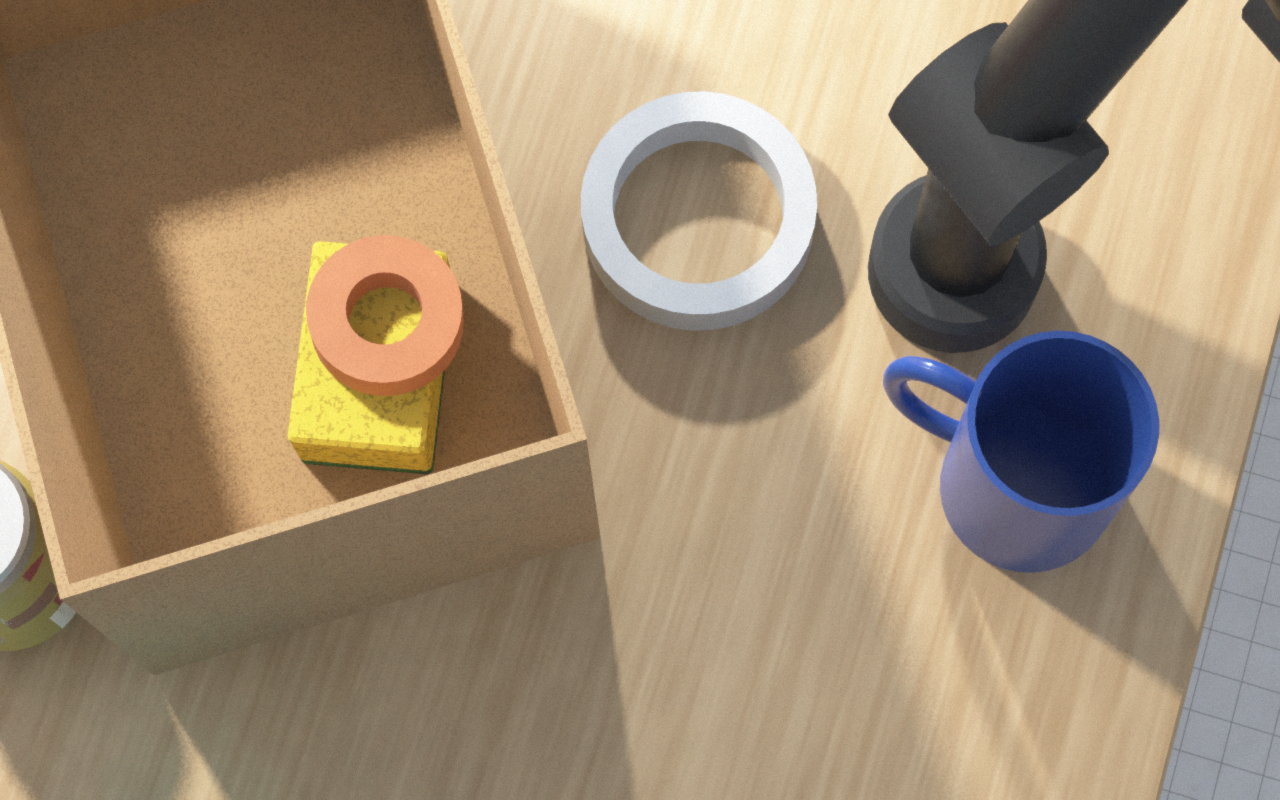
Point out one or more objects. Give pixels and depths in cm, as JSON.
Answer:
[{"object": "mug", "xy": [1038, 442], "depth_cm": 109.8}]

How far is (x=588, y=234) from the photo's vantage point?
3.629 ft

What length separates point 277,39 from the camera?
45.50 inches

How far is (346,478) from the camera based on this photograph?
110.0cm

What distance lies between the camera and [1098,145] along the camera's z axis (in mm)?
939

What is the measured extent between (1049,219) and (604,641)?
0.902 feet

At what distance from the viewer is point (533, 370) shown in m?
1.112

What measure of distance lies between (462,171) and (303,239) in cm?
7.8

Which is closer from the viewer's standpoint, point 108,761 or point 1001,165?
point 1001,165

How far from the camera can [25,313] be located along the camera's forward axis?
1004 mm

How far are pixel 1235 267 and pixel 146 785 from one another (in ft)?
1.725

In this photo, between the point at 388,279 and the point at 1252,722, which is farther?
the point at 1252,722

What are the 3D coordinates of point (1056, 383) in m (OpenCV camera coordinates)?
(0.175, -0.007, 1.061)

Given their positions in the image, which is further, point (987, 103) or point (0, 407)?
point (0, 407)

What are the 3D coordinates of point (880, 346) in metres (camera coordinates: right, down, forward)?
(0.106, -0.024, 1.115)

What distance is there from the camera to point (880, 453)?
1.102 m

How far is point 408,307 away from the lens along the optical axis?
107.8 centimetres

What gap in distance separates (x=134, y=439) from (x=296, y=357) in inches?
3.11
